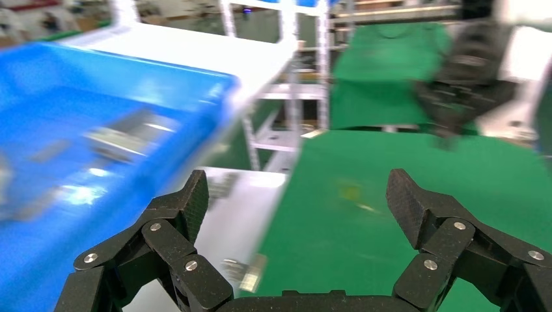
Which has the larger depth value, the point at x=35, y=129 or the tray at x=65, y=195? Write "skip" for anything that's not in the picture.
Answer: the point at x=35, y=129
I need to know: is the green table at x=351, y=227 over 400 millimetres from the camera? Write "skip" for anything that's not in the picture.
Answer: yes
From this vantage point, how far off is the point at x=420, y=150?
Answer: around 784 millimetres
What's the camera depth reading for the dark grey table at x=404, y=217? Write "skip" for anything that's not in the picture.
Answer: skip
